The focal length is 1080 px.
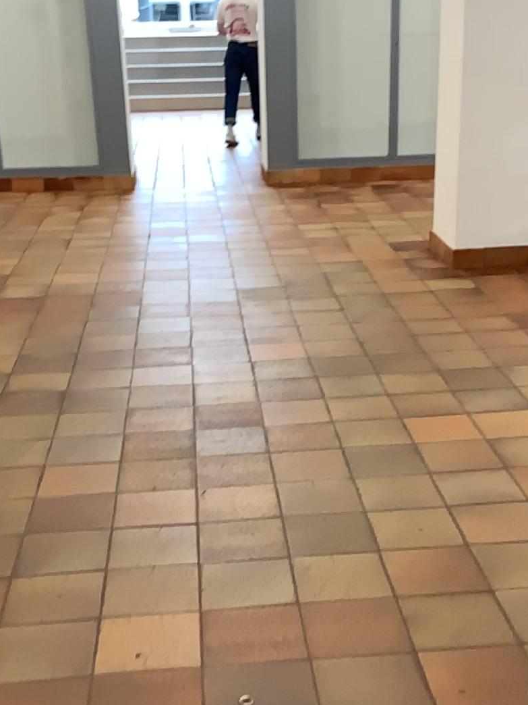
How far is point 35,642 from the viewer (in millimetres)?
2590

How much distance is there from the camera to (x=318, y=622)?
2.64 metres

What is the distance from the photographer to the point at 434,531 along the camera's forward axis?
3086 millimetres

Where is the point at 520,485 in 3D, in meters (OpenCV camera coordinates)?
(0.81, 0.42, 3.34)

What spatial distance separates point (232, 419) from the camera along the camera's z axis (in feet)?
13.0

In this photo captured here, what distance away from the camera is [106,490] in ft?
11.2

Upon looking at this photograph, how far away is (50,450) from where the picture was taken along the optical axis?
374 centimetres

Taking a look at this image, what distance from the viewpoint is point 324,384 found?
4279 mm

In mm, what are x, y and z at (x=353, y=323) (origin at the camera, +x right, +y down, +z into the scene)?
(418, -133, 4990)

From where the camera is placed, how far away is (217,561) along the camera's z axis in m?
2.95

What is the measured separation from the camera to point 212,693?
238 cm
